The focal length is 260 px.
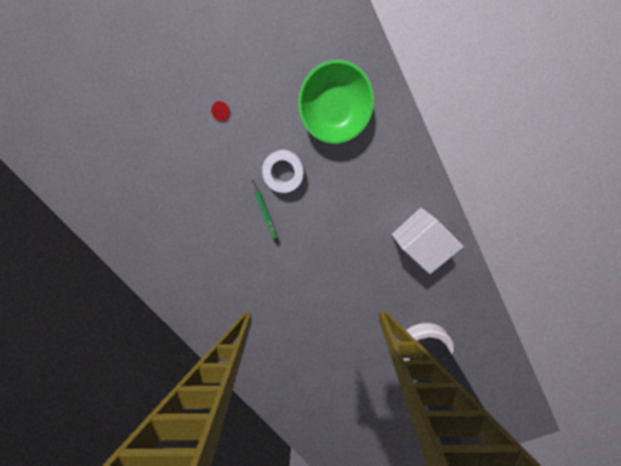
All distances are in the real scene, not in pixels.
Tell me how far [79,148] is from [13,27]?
141mm

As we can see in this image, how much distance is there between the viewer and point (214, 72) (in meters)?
0.322

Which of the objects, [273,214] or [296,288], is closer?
[273,214]

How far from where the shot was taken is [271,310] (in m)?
0.449

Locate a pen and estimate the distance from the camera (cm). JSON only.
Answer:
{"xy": [266, 214], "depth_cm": 37.9}

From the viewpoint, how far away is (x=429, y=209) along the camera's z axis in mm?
379

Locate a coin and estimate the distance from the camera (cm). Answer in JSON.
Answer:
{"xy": [220, 111], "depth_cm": 33.6}

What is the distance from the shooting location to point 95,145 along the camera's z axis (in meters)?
0.357

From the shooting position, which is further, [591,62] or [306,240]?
[591,62]

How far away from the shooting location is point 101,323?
1.792 ft

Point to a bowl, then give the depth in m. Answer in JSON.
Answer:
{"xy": [336, 101], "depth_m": 0.327}

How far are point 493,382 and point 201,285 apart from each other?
56.5cm

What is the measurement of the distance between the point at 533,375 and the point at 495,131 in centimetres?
89.9

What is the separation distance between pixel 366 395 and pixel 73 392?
525mm

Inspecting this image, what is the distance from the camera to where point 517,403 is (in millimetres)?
517

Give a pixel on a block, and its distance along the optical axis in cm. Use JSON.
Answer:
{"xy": [427, 240], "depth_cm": 33.7}

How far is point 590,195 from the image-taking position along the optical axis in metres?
1.103

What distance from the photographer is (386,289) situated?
16.90 inches

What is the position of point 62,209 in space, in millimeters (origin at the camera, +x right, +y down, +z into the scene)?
(-369, -35, 392)

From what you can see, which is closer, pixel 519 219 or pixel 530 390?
pixel 530 390

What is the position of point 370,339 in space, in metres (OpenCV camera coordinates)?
(0.107, 0.189, 0.467)
